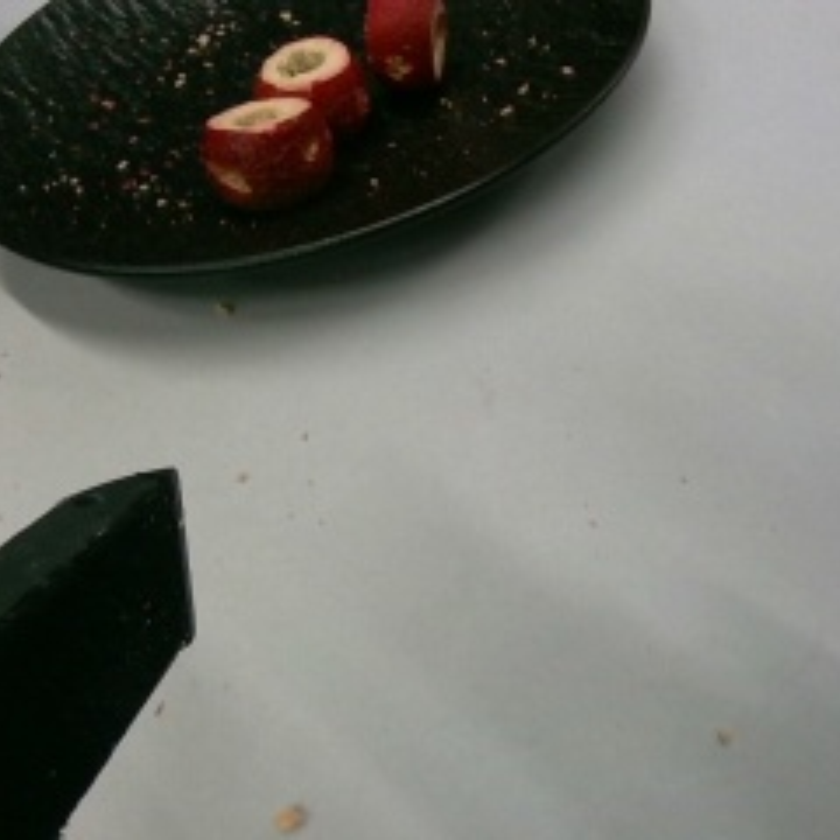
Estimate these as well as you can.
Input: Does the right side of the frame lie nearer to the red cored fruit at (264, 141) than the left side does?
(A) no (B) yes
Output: (A) no
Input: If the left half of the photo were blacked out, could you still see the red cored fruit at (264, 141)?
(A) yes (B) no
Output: (B) no
